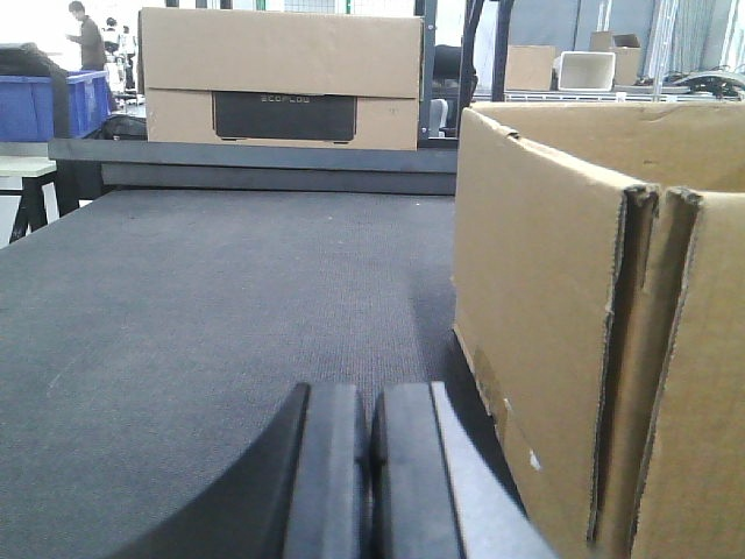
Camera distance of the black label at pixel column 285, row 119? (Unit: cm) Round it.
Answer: About 100 cm
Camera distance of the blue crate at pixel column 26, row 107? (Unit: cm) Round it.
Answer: About 150 cm
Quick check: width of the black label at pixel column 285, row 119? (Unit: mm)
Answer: About 77 mm
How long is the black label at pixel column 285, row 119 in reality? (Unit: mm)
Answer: About 247 mm
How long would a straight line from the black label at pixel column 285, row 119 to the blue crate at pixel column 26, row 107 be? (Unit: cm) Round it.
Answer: About 89 cm
